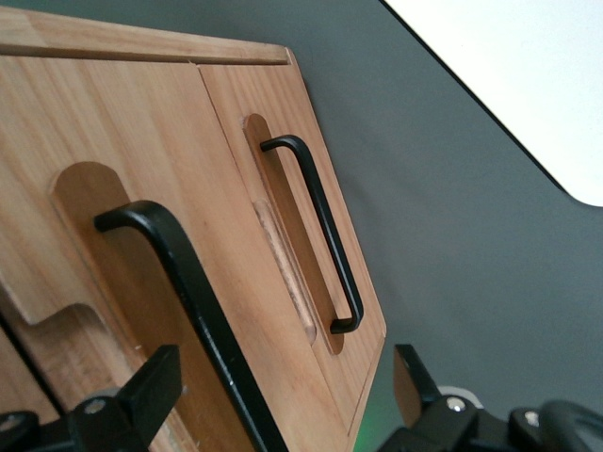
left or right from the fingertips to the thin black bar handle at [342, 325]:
Right
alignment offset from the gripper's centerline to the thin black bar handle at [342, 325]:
40 mm to the right, 49 mm down
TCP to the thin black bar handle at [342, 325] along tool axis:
145 mm
